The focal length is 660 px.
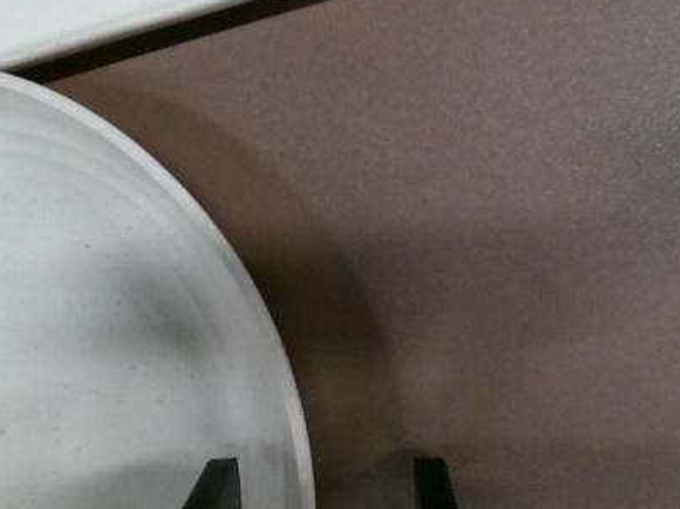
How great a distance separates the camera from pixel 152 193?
6.19 inches

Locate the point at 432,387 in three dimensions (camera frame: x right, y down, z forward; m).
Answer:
(0.022, 0.032, 0.158)

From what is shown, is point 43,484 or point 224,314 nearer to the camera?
point 224,314

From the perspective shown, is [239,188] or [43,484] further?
[43,484]

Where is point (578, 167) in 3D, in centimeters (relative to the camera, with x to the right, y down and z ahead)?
(5.3, -1.9, 14.4)

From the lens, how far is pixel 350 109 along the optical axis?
156mm

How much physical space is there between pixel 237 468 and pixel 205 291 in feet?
0.14

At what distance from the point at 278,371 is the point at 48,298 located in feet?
0.23

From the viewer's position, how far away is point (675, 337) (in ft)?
0.47

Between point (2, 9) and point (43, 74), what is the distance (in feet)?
0.06

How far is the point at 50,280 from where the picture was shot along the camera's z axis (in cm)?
17.8

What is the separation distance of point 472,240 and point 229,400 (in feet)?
0.23

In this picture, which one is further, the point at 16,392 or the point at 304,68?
the point at 16,392

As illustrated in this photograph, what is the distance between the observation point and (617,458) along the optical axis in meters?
0.15

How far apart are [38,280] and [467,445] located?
4.72 inches

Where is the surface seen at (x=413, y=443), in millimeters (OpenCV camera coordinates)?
(18, 46, 161)

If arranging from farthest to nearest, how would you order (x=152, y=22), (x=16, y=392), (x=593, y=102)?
(x=16, y=392)
(x=152, y=22)
(x=593, y=102)

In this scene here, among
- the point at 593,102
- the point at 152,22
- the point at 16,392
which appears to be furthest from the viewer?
the point at 16,392

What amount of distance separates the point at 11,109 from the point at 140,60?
33mm

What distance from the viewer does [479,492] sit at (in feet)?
0.52

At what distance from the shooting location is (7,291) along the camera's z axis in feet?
0.60

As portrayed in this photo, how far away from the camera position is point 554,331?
0.489 ft

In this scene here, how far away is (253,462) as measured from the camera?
0.16 m
